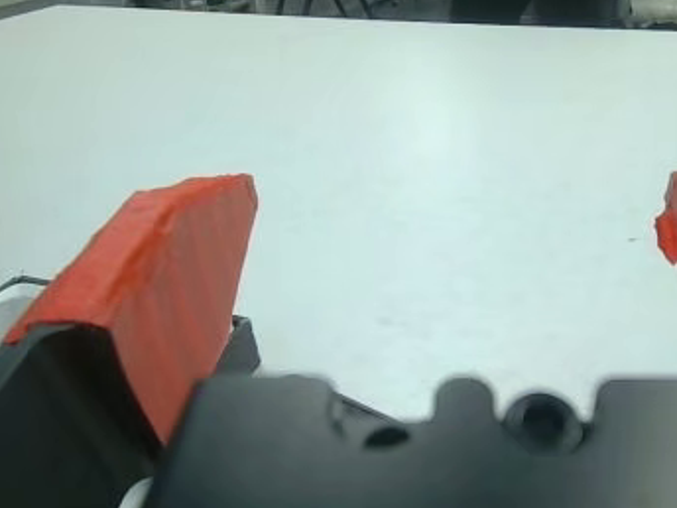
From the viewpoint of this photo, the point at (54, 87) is five hundred ninety-one millimetres away.
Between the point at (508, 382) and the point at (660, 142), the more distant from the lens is the point at (660, 142).
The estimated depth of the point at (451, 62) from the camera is five hundred fifty millimetres.
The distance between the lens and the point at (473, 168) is three hundred fifty-four millimetres.
